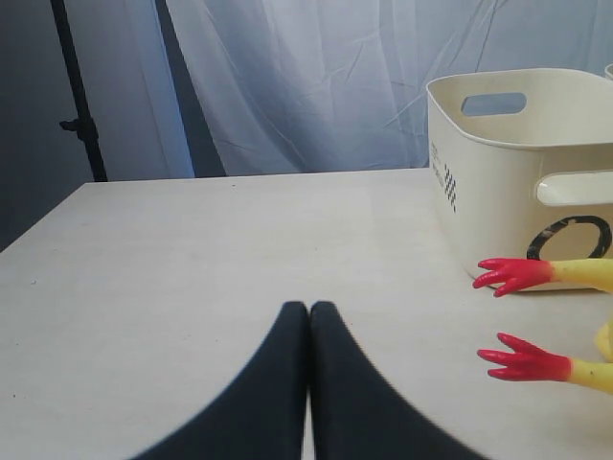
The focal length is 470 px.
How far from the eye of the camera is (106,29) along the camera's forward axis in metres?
0.97

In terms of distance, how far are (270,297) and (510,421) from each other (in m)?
0.22

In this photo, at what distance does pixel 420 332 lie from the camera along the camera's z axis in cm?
39.1

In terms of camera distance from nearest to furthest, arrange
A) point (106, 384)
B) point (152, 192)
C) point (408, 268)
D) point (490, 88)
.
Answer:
point (106, 384) → point (408, 268) → point (490, 88) → point (152, 192)

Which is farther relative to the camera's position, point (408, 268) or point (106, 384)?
point (408, 268)

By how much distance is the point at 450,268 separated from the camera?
46.4cm

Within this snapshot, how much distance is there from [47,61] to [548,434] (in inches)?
39.64

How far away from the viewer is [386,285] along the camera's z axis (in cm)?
45.0

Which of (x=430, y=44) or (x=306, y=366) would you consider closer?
(x=306, y=366)

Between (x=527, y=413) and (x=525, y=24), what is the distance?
605mm

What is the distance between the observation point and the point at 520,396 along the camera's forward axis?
0.33 metres

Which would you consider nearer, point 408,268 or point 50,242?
point 408,268

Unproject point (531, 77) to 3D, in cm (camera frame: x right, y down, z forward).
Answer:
(26.2, -15.2, 55.2)

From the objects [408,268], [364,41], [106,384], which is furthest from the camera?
[364,41]

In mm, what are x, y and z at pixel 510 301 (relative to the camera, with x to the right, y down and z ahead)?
(180, 81, 416)

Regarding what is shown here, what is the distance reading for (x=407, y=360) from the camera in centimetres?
36.5

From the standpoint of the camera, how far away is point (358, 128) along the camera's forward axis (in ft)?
2.77

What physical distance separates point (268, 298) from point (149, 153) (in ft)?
2.59

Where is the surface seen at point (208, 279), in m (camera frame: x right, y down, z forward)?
(-0.099, 0.072, 0.483)

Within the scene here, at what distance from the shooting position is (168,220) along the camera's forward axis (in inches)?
23.81

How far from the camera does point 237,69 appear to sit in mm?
878

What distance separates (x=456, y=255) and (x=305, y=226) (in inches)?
7.02

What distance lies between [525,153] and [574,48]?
1.647ft
